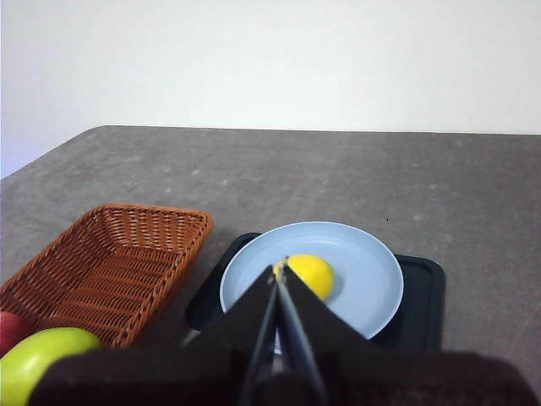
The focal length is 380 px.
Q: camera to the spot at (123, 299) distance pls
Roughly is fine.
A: 46 centimetres
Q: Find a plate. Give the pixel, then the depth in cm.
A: (364, 279), 43 centimetres
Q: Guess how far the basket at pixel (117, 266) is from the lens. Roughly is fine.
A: 51 centimetres
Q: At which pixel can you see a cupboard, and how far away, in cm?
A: not visible
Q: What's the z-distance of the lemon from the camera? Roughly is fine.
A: 39 centimetres
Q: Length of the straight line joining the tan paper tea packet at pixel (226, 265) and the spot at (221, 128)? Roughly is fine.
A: not in the image
